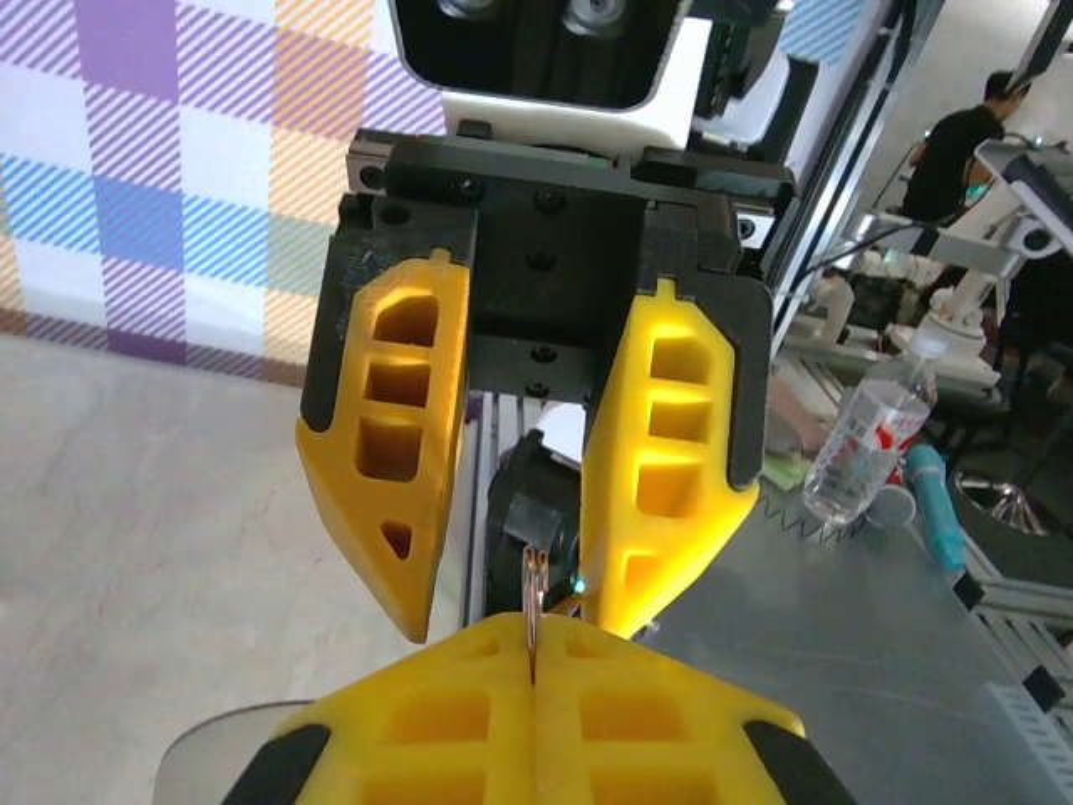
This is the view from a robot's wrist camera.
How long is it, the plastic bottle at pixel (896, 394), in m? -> 0.223
